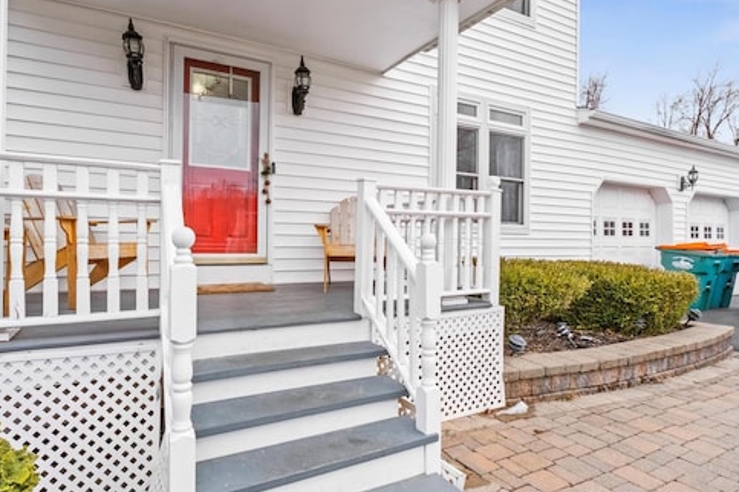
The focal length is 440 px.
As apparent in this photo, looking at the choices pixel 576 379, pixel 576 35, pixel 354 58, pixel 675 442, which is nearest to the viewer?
pixel 675 442

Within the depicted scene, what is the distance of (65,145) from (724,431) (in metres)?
5.36

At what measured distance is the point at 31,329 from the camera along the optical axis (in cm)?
225

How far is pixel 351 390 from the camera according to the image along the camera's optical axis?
2.38 metres

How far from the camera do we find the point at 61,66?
3.45 meters

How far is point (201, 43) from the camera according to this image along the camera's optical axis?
394 centimetres

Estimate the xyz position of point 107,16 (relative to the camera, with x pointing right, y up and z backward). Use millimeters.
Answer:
(-2244, 1972, -3569)

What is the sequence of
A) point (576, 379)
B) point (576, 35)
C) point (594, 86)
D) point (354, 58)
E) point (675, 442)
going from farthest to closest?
point (594, 86) → point (576, 35) → point (354, 58) → point (576, 379) → point (675, 442)

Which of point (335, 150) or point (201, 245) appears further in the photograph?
point (335, 150)

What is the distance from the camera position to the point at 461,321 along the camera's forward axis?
3.28m

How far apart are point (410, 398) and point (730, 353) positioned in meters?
4.53

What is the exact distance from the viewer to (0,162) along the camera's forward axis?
6.74 ft

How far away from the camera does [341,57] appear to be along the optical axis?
4.63 meters

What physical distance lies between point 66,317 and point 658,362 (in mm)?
4660

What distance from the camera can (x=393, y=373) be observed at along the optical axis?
8.81ft

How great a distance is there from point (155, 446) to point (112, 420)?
252 millimetres

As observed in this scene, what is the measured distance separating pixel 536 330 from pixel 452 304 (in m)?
1.80

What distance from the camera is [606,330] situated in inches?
191

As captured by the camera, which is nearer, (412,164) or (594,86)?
(412,164)

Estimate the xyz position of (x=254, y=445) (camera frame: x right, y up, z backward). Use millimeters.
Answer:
(-535, -919, -2026)

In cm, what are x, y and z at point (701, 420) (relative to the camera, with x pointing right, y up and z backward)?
(234, -124, -329)

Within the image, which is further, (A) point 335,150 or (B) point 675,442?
(A) point 335,150

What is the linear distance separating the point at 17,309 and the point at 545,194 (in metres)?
6.63
